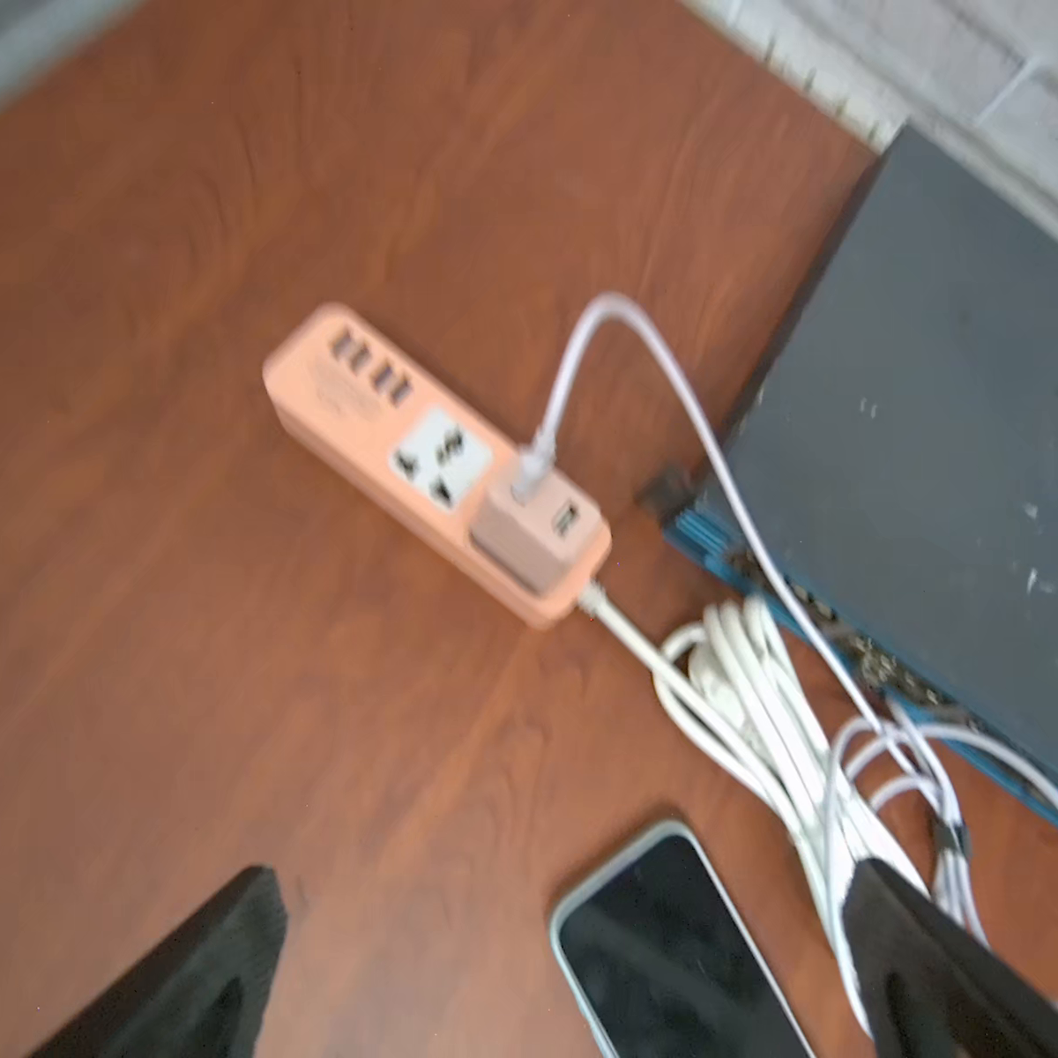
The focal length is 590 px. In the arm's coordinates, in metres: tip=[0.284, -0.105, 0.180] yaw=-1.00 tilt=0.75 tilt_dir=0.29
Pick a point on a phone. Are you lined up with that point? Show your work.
Phone: at (662, 964)
Where the gripper would land if lowered straight down: (473, 770)
Error right in the image ~ 0.082 m
Error up in the image ~ -0.075 m
Image right, in the arm's axes = (cos(yaw), sin(yaw)) = (cos(-1.00), sin(-1.00)) = (0.540, -0.841)
Image up, in the arm's axes = (-sin(yaw), cos(yaw)) = (0.841, 0.540)
Move = error right * image right + error up * image up = 0.082 * (0.540, -0.841) + (-0.075) * (0.841, 0.540) = (-0.019, -0.109) m
New position = tip + move = (0.284, -0.105) + (-0.019, -0.109) = (0.265, -0.214) m
Distance to move = sqrt((-0.019)**2 + (-0.109)**2) = 0.111 m
Lined up (within 0.02 m)? 0.111 >= 0.02, so no
